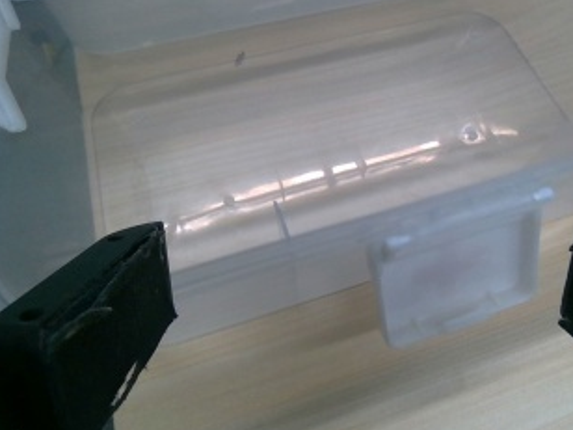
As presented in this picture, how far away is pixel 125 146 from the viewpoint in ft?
0.876

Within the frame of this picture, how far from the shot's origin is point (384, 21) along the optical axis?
0.991 feet

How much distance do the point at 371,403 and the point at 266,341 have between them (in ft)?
0.201

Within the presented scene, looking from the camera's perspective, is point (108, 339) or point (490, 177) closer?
point (108, 339)

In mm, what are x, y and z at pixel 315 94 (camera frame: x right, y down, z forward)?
(20, -83, 276)

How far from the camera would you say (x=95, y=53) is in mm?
301

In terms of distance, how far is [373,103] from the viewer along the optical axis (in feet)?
0.889

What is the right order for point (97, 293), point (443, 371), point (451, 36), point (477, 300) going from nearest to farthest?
1. point (97, 293)
2. point (477, 300)
3. point (443, 371)
4. point (451, 36)

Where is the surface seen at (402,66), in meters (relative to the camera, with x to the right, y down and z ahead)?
(0.084, -0.107, 0.283)

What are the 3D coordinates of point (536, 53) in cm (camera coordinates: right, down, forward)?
(18.8, -12.2, 28.4)

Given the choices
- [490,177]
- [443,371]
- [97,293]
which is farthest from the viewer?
[490,177]

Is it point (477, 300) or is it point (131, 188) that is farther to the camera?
point (131, 188)

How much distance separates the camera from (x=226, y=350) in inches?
8.39

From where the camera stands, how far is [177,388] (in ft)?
0.682

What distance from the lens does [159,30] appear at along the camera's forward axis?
1.003 feet

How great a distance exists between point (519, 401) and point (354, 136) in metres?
0.178

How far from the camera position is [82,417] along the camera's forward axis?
0.067 meters

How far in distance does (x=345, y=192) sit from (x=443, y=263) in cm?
10.0

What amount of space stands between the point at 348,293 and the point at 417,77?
16.3 centimetres

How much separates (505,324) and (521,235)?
77 mm

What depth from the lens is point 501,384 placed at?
7.77 inches

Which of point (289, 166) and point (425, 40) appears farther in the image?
point (425, 40)

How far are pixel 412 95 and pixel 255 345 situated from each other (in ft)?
0.629
